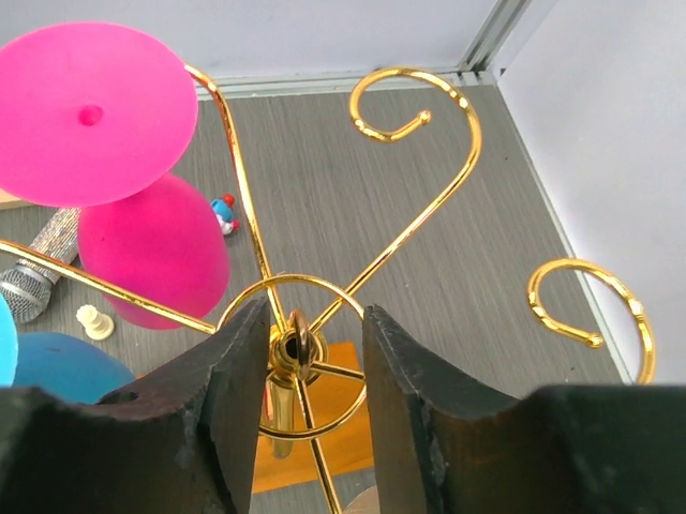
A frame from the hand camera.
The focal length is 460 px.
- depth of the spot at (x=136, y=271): 221 millimeters
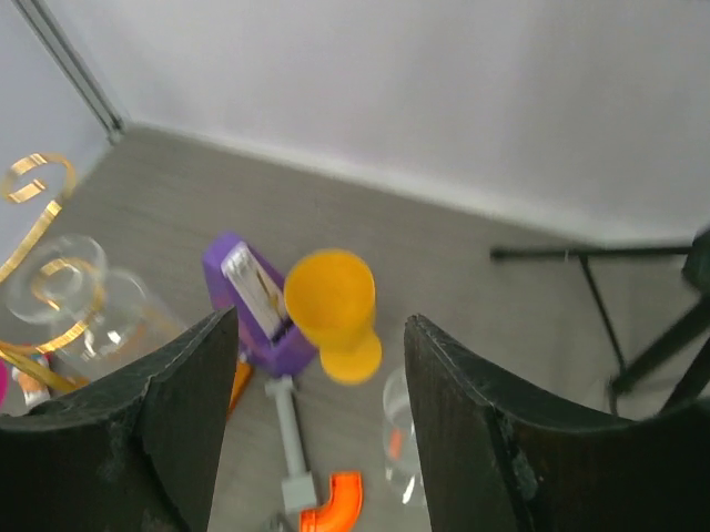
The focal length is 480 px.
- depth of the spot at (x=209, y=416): 113 millimeters
